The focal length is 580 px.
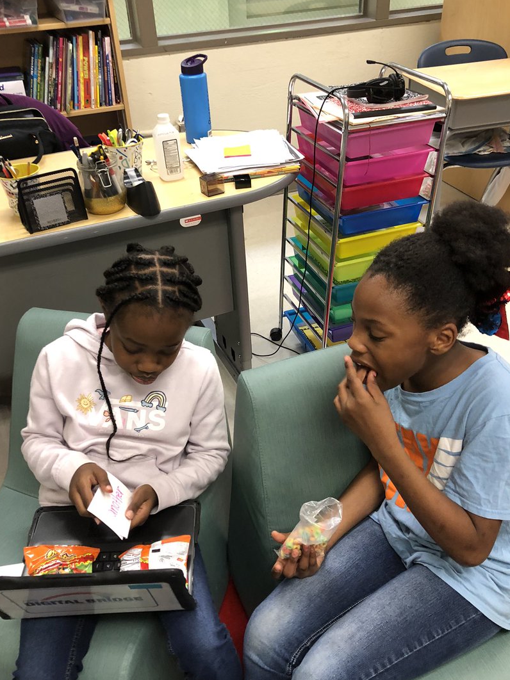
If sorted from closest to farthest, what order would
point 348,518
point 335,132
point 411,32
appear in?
point 348,518 → point 335,132 → point 411,32

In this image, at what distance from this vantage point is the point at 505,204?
3281mm

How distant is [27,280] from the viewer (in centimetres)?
168

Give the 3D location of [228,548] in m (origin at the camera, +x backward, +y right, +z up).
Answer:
(-1.41, -0.07, -0.51)

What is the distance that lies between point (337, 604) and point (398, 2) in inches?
145

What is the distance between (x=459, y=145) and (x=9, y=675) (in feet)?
8.48

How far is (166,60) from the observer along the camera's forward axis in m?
3.16

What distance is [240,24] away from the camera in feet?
11.1

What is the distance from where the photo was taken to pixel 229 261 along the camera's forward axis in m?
1.91

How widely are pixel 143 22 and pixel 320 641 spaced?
10.1ft

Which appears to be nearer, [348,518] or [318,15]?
[348,518]

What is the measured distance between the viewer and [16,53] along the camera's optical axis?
2.86m

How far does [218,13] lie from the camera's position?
131 inches

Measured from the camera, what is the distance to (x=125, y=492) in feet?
3.55

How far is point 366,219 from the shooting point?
6.36ft

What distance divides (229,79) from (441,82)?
1.76 meters

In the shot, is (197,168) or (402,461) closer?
(402,461)

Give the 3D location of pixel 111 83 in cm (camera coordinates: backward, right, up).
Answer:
(-288, -71, 126)

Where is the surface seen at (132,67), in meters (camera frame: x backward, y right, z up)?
(-3.12, -0.65, 1.46)

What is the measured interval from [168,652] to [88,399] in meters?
0.53

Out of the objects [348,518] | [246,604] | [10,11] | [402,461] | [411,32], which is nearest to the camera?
[402,461]

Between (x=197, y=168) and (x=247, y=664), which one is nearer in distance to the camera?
(x=247, y=664)

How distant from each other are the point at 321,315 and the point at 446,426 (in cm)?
119
